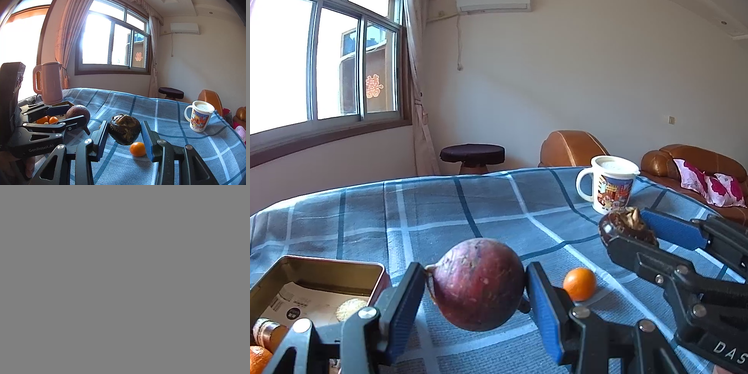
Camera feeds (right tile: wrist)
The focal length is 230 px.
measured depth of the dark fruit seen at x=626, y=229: 119 millimeters.
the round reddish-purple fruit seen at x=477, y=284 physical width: 48 millimeters.
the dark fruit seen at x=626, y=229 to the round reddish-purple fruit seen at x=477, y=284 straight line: 94 millimeters.
